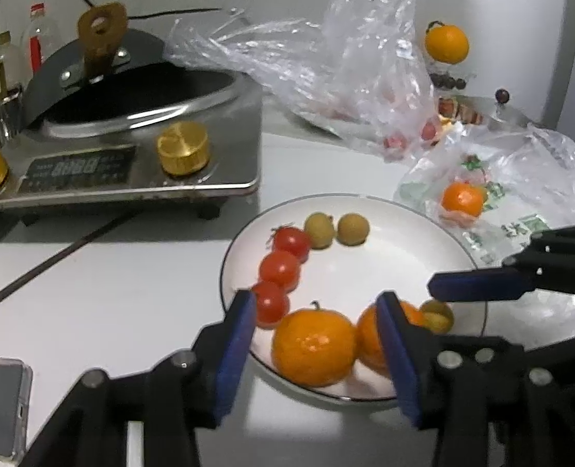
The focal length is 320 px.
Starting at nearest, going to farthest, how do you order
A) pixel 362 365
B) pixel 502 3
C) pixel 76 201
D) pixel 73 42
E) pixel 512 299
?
1. pixel 512 299
2. pixel 362 365
3. pixel 76 201
4. pixel 73 42
5. pixel 502 3

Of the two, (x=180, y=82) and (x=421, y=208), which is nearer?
(x=421, y=208)

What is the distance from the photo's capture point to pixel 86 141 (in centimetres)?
24.7

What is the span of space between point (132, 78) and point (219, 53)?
0.391ft

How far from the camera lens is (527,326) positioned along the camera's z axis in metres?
0.187

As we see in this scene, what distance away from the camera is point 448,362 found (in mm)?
73

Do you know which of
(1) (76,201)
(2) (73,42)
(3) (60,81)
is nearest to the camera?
(1) (76,201)

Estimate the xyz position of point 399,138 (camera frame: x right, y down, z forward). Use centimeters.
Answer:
(15.0, -12.8, 39.4)

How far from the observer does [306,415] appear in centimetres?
15.5

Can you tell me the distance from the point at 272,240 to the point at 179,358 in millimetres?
160

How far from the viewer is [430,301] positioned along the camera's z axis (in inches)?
7.20

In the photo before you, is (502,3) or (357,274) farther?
(502,3)

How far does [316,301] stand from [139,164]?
17.3 cm

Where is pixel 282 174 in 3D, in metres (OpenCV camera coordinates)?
(-0.006, -0.069, 0.362)

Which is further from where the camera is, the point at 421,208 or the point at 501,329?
the point at 421,208

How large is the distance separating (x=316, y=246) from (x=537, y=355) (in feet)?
0.595

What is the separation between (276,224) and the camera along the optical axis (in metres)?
0.244

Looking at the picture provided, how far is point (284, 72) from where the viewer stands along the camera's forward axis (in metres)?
0.392

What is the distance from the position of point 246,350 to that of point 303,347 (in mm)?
45

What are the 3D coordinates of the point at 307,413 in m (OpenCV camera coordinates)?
(0.009, 0.100, 0.155)

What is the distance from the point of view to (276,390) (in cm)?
16.7

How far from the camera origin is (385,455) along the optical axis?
0.435ft

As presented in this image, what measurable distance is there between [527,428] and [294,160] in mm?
372
